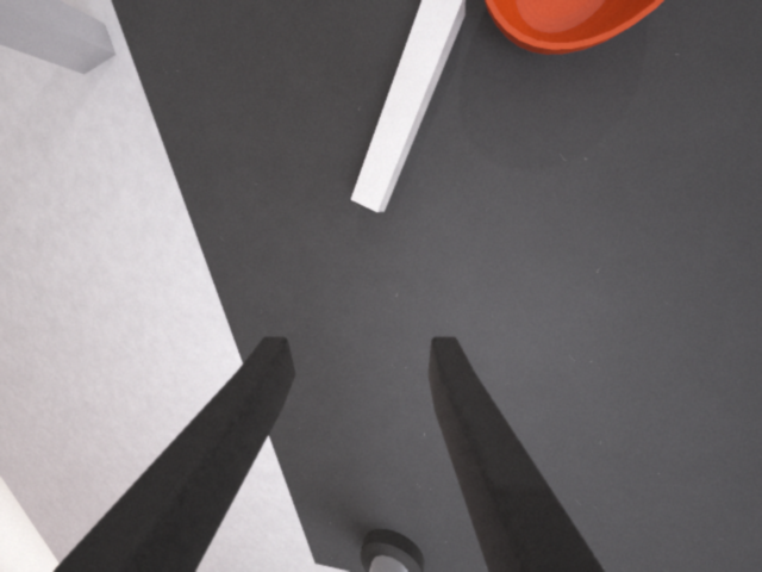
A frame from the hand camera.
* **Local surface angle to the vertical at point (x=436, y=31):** 90 degrees
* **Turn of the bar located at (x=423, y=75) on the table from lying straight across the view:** 66 degrees
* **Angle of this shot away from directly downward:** 23 degrees
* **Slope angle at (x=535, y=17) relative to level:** 4 degrees
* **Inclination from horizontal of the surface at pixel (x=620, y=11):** 53 degrees
